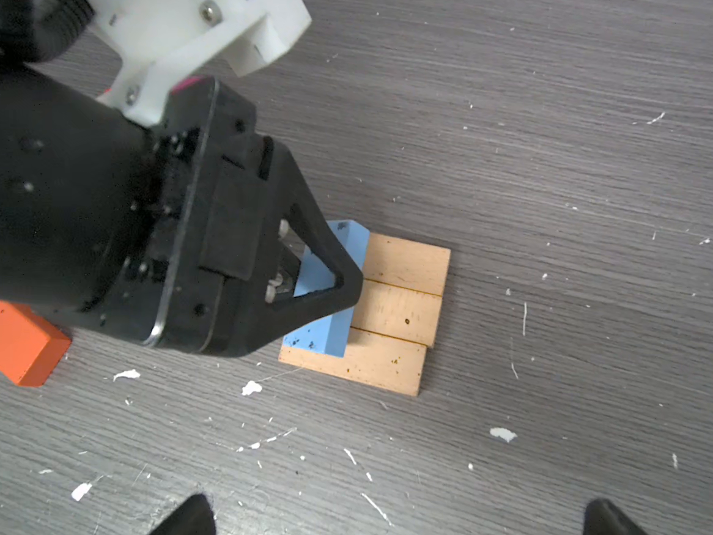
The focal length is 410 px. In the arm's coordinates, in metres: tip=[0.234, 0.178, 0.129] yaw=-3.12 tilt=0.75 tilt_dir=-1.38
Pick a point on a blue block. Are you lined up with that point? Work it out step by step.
Blue block: at (323, 335)
Spot straight below the gripper: (432, 454)
Error right in the image ≈ -0.046 m
Error up in the image ≈ 0.052 m
Image right, in the arm's axes = (cos(yaw), sin(yaw)) = (cos(-3.12), sin(-3.12)) = (-1.000, -0.022)
Image up, in the arm's axes = (-sin(yaw), cos(yaw)) = (0.022, -1.000)
Move = error right × image right + error up × image up = -0.046 × (-1.000, -0.022) + 0.052 × (0.022, -1.000) = (0.047, -0.051) m
Target = tip + move = (0.234, 0.178) + (0.047, -0.051) = (0.281, 0.127) m
Length of the move = √(0.047² + (-0.051)²) = 0.069 m
Lined up (within 0.02 m)? 0.069 ≥ 0.02, so no
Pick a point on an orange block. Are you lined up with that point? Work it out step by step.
Orange block: at (10, 335)
Spot straight below the gripper: (432, 454)
Error right in the image ≈ -0.236 m
Error up in the image ≈ 0.060 m
Image right, in the arm's axes = (cos(yaw), sin(yaw)) = (cos(-3.12), sin(-3.12)) = (-1.000, -0.022)
Image up, in the arm's axes = (-sin(yaw), cos(yaw)) = (0.022, -1.000)
Move = error right × image right + error up × image up = -0.236 × (-1.000, -0.022) + 0.060 × (0.022, -1.000) = (0.237, -0.055) m
Target = tip + move = (0.234, 0.178) + (0.237, -0.055) = (0.471, 0.123) m
Length of the move = √(0.237² + (-0.055)²) = 0.243 m
Lined up (within 0.02 m)? 0.243 ≥ 0.02, so no
